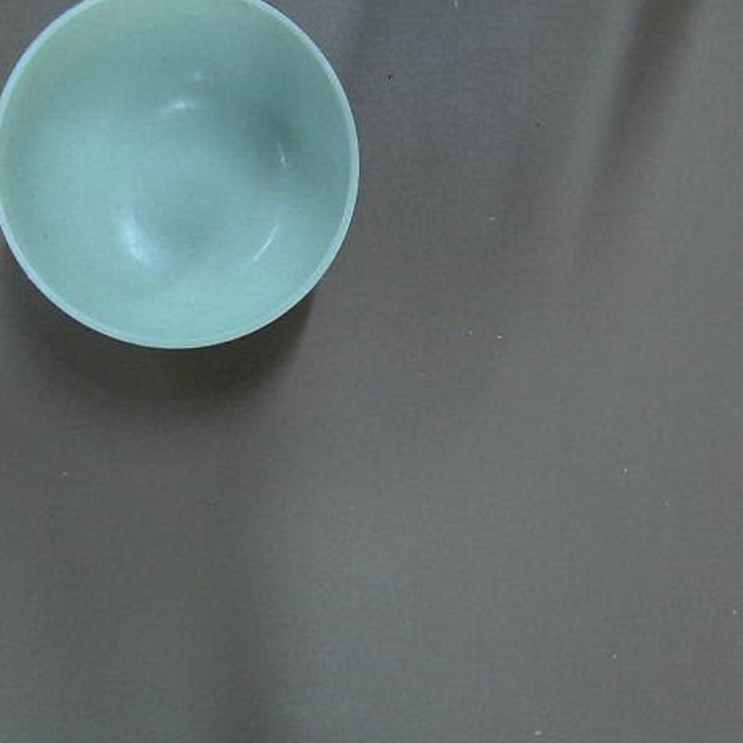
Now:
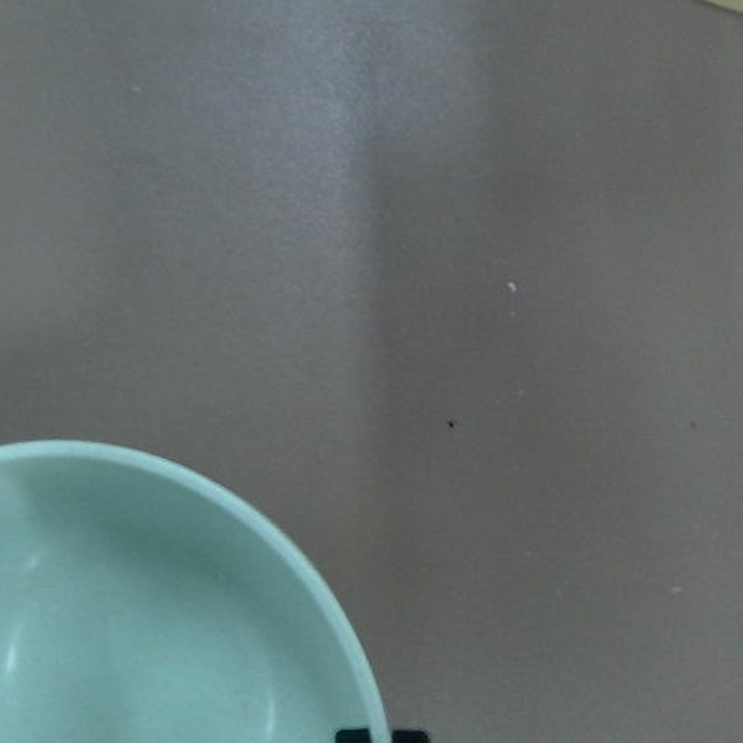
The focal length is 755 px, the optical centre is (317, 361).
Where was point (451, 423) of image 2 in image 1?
[389, 76]
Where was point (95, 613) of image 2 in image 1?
[138, 111]
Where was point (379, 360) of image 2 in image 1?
[358, 21]
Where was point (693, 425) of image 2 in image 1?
[538, 124]
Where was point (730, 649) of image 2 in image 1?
[513, 264]
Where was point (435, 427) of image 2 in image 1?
[379, 73]
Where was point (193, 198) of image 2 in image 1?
out of view
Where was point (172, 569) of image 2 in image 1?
[192, 97]
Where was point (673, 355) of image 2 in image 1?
[541, 77]
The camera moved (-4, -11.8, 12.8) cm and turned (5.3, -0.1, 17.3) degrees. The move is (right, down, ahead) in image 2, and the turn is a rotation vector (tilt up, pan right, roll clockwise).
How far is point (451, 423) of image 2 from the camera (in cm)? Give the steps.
In image 1: (389, 76)
Lens distortion: small
Corrected for the turn = (389, 76) rotated by (-5.3, 0.1, -17.3) degrees = (313, 144)
Disparity in y = 144 - 423 = -279 px
Pixels from centre = 144 - 361 = -217 px
Depth = (focal length × move down - pixels from centre × move ahead) / disparity = (755 × (-11.8) - (-217) × 12.8) / (-279) = (-8909 - (-2777.6)) / (-279) = -6131.4 / (-279) = 22.0 cm
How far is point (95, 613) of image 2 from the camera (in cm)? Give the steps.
In image 1: (138, 111)
Lens distortion: small
Corrected for the turn = (138, 111) rotated by (-5.3, 0.1, -17.3) degrees = (89, 248)
Disparity in y = 248 - 613 = -365 px
Pixels from centre = 248 - 361 = -113 px
Depth = (focal length × move down - pixels from centre × move ahead) / disparity = (755 × (-11.8) - (-113) × 12.8) / (-365) = (-8909 - (-1446.4)) / (-365) = -7462.6 / (-365) = 20.4 cm
